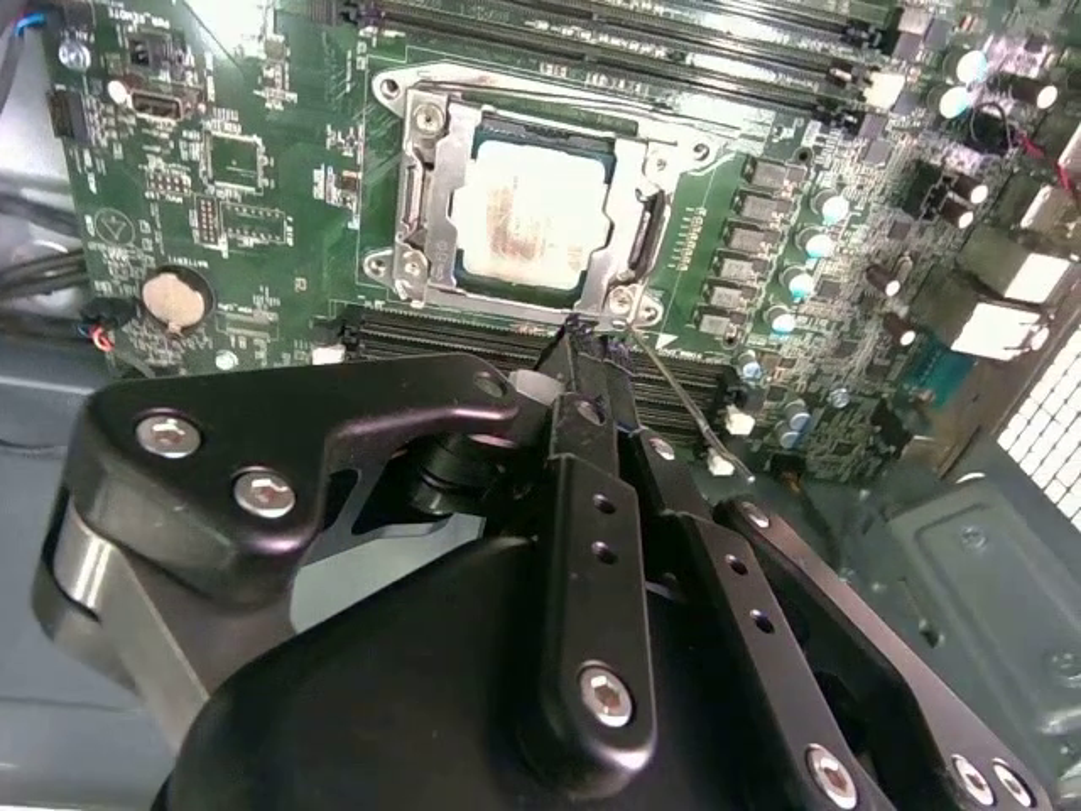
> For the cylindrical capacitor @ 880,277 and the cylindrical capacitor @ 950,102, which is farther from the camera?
cylindrical capacitor @ 880,277
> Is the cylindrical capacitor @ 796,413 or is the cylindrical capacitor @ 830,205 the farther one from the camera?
cylindrical capacitor @ 796,413
